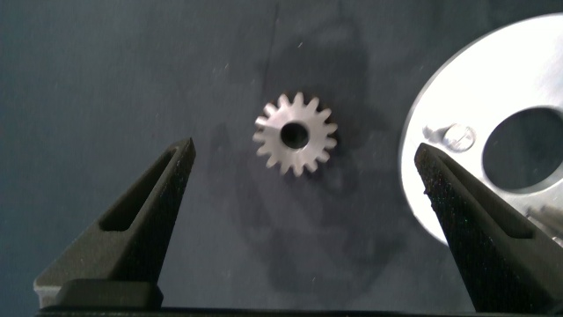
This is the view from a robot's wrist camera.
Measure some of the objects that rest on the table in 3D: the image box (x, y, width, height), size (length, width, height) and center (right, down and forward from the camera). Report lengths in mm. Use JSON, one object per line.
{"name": "small metal gear", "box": [252, 92, 85, 84], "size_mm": [40, 39, 24], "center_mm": [8, -15, 155]}

